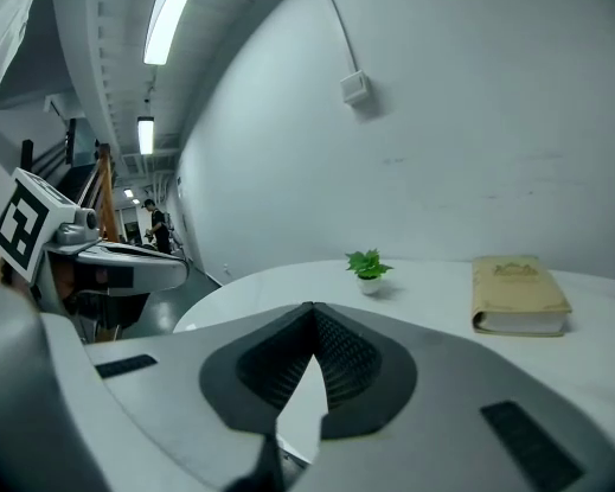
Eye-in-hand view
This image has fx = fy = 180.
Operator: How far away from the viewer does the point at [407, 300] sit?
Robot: 367 millimeters
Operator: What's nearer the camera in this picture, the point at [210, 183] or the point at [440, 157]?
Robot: the point at [440, 157]
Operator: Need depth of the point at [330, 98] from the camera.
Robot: 552 millimeters
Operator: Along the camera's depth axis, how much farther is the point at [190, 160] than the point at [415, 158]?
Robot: 1880 millimeters
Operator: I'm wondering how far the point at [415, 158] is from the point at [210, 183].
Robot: 1964 millimeters
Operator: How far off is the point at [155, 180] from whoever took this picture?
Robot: 3999 millimeters
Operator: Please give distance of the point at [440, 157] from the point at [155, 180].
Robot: 6112 millimeters
